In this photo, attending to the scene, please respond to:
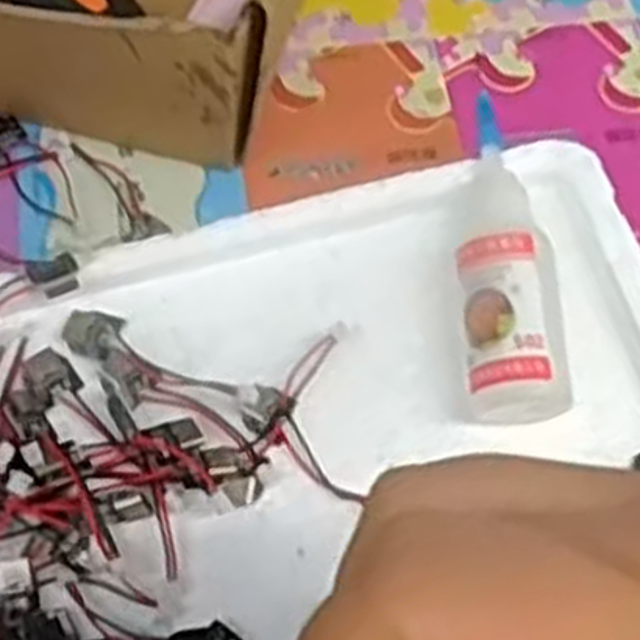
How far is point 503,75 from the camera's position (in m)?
0.38

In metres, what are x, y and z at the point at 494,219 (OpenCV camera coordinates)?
(0.045, -0.027, 0.320)

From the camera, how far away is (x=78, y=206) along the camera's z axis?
34.4 centimetres

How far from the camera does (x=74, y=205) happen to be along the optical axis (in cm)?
34.4

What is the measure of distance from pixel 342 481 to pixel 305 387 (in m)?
0.03

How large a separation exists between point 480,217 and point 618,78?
0.09m

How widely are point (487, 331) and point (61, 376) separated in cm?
10.7

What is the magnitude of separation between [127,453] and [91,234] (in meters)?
0.07

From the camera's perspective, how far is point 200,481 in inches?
11.50

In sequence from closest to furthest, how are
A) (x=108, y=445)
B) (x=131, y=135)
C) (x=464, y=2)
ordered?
(x=108, y=445), (x=131, y=135), (x=464, y=2)

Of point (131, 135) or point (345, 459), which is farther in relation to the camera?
point (131, 135)

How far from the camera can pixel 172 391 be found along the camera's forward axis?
0.998 ft

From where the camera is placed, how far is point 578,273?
326 millimetres

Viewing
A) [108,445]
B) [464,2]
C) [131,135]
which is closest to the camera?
[108,445]

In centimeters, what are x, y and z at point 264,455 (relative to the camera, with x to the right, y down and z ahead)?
(-1.4, 3.3, 30.3)

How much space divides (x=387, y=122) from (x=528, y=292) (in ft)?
0.29

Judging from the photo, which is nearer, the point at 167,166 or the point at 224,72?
the point at 224,72

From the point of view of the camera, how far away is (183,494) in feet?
0.97

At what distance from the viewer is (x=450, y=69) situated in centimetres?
37.6

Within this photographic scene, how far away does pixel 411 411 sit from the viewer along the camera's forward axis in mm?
314

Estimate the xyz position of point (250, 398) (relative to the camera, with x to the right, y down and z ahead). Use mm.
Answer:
(-17, 19, 300)

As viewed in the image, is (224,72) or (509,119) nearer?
(224,72)

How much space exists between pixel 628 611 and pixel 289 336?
6.96 inches
